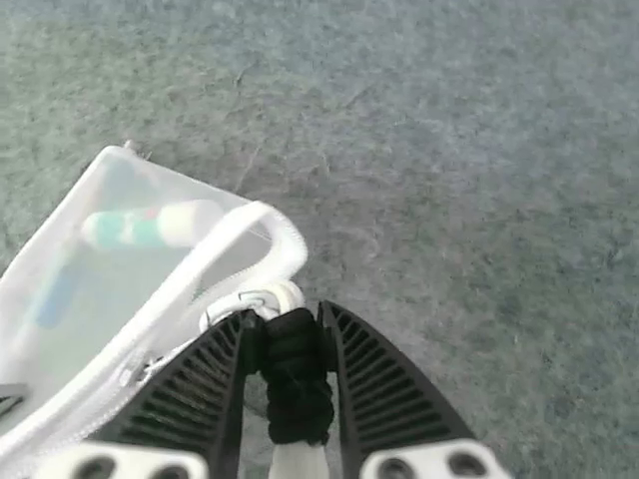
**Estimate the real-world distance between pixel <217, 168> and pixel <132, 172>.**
6.1 cm

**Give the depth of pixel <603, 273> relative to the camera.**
29.4 cm

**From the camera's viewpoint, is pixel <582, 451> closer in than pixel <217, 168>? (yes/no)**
Yes

